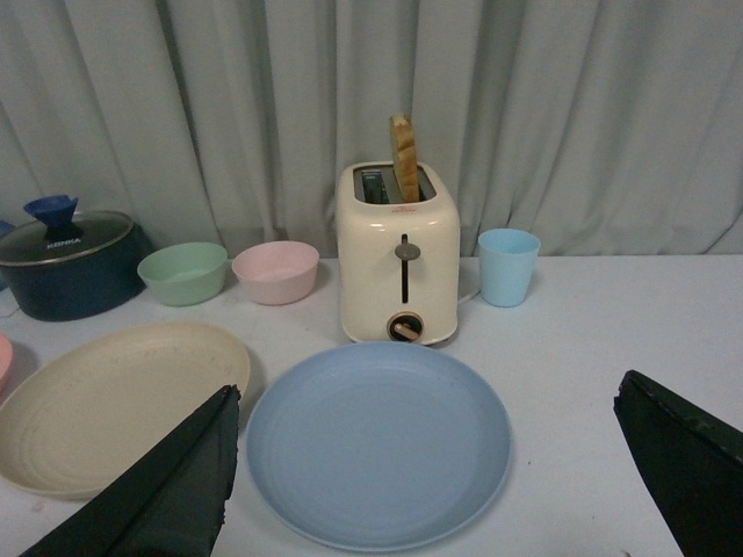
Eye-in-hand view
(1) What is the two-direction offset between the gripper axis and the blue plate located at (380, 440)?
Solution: Left 0.1 centimeters, then down 25.7 centimeters.
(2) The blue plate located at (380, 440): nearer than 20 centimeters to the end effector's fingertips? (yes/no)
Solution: No.
